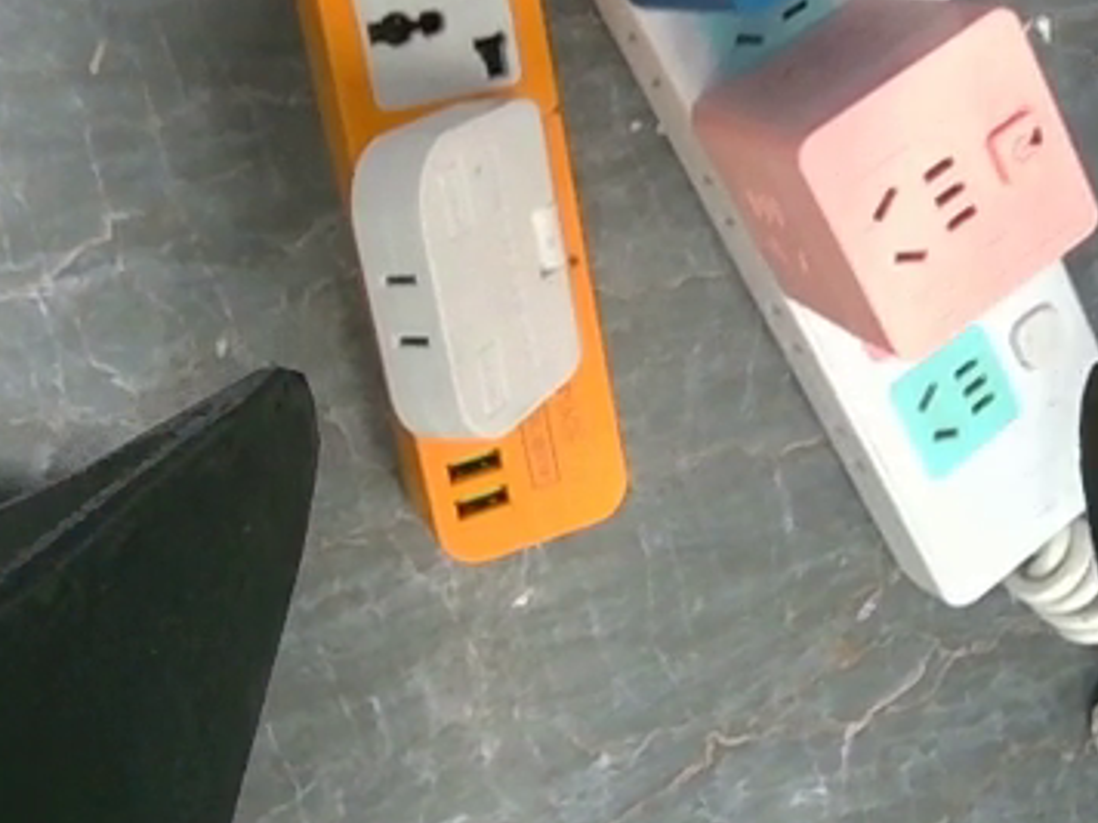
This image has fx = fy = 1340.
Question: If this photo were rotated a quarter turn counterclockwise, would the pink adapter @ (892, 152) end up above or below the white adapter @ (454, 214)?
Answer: Above.

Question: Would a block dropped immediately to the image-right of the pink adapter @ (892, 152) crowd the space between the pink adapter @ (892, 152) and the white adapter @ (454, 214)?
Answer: No.

